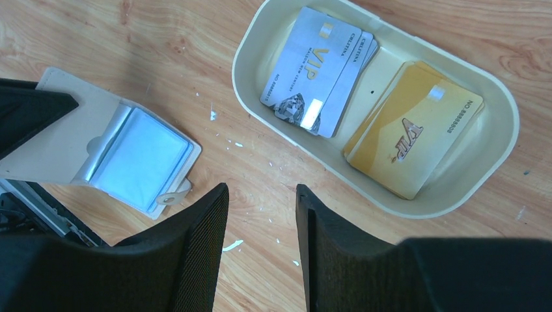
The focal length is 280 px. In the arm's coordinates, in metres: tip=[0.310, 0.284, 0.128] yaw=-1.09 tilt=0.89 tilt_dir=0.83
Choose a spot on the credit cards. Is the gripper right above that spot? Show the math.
Credit cards: at (319, 72)
Spot straight below the gripper: (314, 171)
Error right in the image ~ 0.008 m
Error up in the image ~ 0.082 m
Image right, in the arm's axes = (cos(yaw), sin(yaw)) = (cos(-1.09), sin(-1.09)) = (0.462, -0.887)
Image up, in the arm's axes = (-sin(yaw), cos(yaw)) = (0.887, 0.462)
Move = error right * image right + error up * image up = 0.008 * (0.462, -0.887) + 0.082 * (0.887, 0.462) = (0.076, 0.031) m
New position = tip + move = (0.310, 0.284) + (0.076, 0.031) = (0.386, 0.315) m
Length of the move = sqrt(0.076**2 + 0.031**2) = 0.082 m
Lined up (within 0.02 m)? 0.082 >= 0.02, so no
